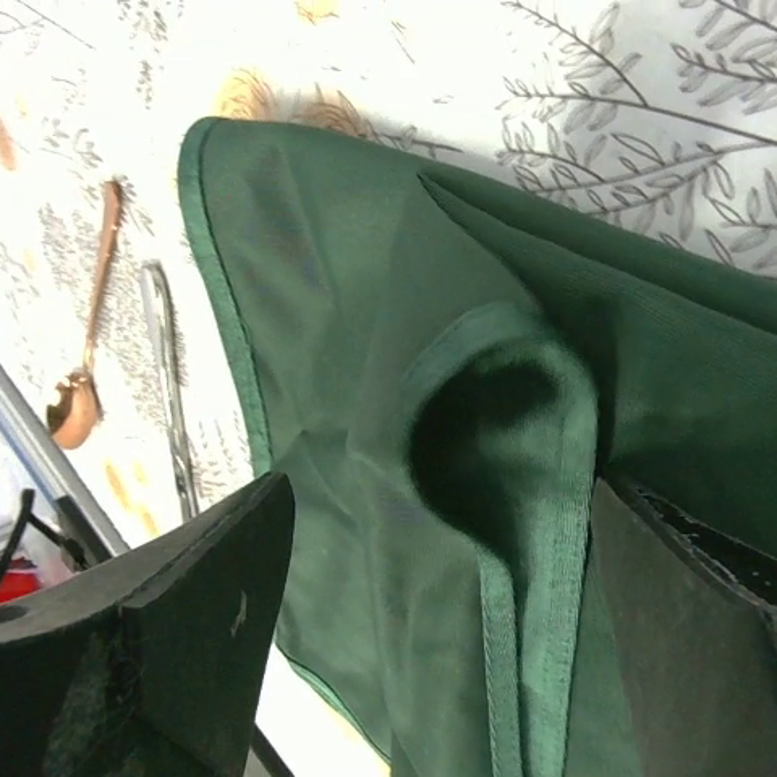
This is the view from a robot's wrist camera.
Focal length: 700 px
The gripper's remaining advance to be level with the cloth at <492, 352> is 0.6 in.
For the fingers to line up with the cloth at <492, 352>, the hand should shift 0.4 in right.
The distance from the fingertips to the copper spoon at <73, 413> is 13.0 in.
